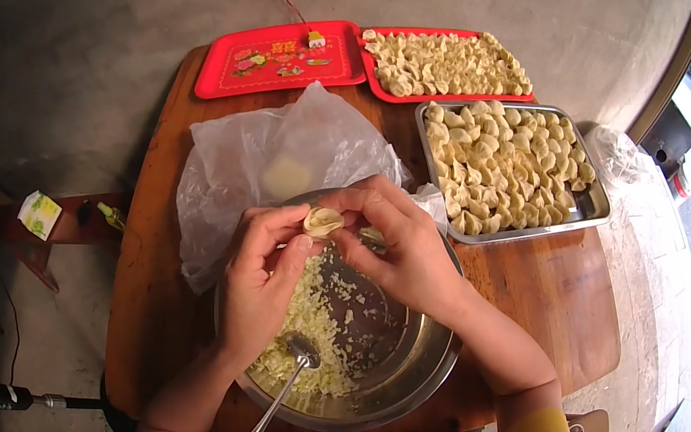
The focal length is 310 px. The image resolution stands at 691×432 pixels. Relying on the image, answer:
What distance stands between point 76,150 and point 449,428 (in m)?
1.547

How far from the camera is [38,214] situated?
0.578m

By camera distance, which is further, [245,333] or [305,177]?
[305,177]

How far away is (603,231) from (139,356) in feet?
5.831

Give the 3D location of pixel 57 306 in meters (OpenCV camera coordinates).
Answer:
(-1.338, 0.479, 0.943)

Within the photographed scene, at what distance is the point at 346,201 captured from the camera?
0.235 m

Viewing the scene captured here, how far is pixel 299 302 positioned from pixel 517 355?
0.889 ft

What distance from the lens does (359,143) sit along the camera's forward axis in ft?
1.455

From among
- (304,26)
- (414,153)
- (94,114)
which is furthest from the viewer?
(94,114)

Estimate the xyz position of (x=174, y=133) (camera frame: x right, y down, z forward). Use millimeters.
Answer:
(-343, -164, 541)

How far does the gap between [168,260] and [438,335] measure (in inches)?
15.79

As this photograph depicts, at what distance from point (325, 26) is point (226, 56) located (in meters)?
0.259

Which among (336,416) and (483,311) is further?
(336,416)

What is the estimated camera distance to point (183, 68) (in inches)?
25.43

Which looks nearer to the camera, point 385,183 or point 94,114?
point 385,183

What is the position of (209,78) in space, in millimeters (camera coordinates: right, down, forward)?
(-292, -298, 578)

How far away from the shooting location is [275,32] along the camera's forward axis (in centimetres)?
67.3

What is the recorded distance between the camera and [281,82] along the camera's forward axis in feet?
1.935

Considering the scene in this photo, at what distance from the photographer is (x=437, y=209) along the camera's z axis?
0.385 meters

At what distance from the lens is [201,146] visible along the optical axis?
46.0 centimetres

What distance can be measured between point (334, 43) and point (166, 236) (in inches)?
22.23

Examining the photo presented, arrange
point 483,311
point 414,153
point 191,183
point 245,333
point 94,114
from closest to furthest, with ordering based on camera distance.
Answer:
point 245,333 < point 483,311 < point 191,183 < point 414,153 < point 94,114

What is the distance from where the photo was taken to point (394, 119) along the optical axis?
53.6cm
